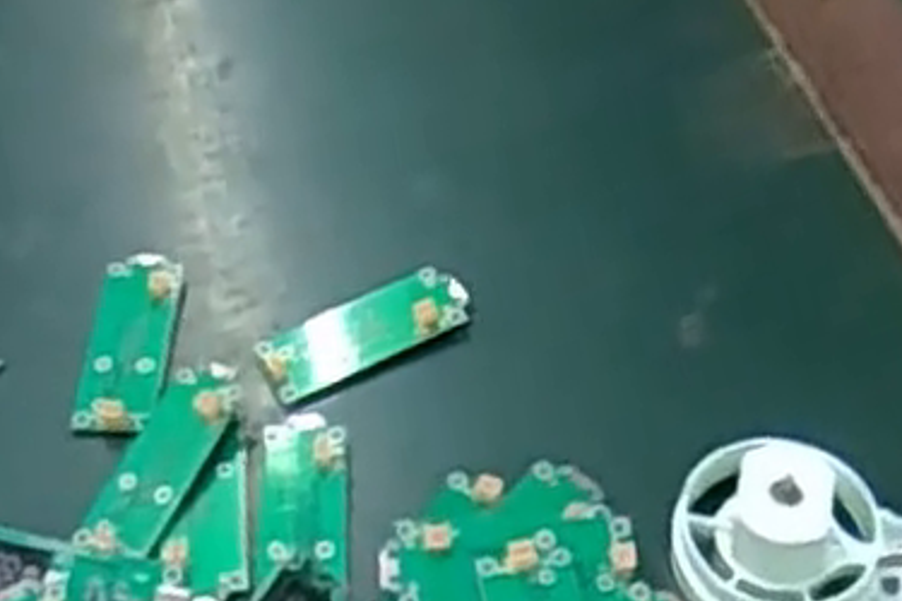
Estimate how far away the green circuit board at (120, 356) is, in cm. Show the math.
Endpoints: (150, 253), (110, 436)
Actual size ≈ 4.5 cm
Size in pixels = √((150 − 110)² + (436 − 253)²) = 187 px
Focal length ≈ 1610 px
Distance from the camera = focal length × actual size / size in pixels = 1610 × 4.5 / 187 = 38.7 cm
